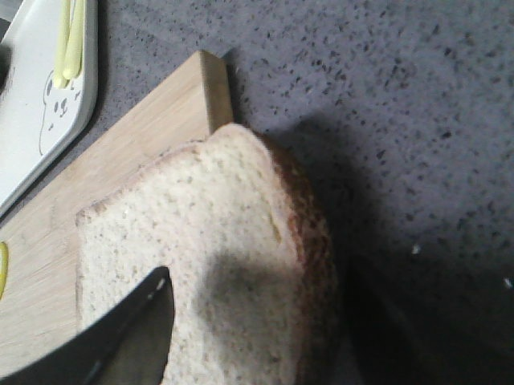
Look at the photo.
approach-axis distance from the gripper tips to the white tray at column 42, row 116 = 28.9 centimeters
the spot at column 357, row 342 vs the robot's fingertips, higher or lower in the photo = Lower
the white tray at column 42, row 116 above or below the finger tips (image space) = Above
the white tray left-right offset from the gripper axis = Left 21.3 centimeters
